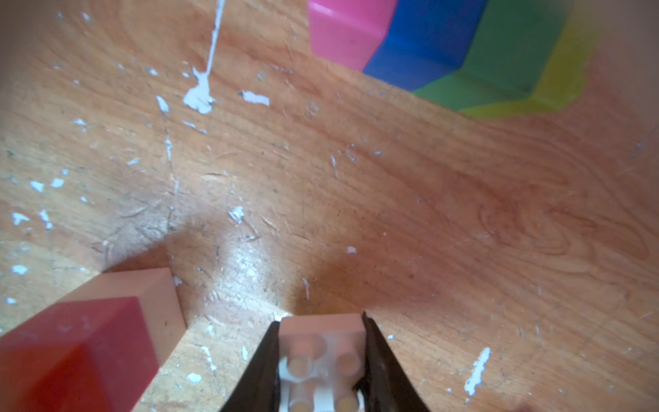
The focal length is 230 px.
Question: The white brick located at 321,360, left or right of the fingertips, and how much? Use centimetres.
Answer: Left by 0.1 centimeters.

